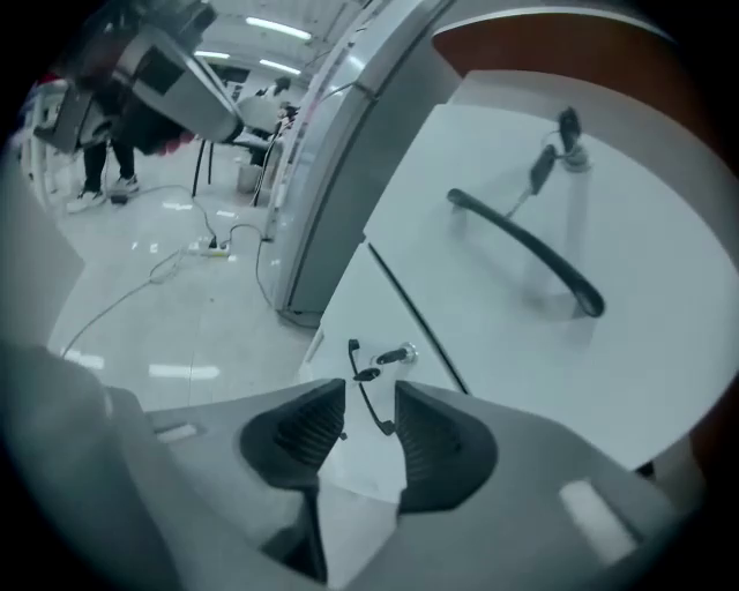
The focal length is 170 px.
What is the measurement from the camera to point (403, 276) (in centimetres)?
14.9

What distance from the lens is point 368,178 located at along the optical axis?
14.13 inches

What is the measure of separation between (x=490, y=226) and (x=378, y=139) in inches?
14.05

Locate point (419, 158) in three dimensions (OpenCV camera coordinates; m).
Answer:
(0.046, -0.134, 0.142)

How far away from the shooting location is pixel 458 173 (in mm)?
107

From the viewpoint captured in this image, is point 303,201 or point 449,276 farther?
point 303,201

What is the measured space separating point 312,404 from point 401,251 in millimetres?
133

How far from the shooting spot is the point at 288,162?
0.642 meters

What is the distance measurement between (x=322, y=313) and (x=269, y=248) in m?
0.495

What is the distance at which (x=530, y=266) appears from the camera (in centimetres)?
7.2

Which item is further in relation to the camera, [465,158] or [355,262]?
[355,262]

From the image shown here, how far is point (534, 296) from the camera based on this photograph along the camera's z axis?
0.232 ft

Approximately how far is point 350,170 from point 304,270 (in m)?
0.295

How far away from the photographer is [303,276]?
50.2 cm

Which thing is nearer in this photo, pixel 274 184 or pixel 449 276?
pixel 449 276

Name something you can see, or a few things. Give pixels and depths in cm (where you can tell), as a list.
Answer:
- thin black handle (372, 409)
- black bar handle (531, 242): 6.1 cm

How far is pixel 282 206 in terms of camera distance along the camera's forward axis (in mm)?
657

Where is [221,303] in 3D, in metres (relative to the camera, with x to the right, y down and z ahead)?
(-0.540, 0.025, 0.512)
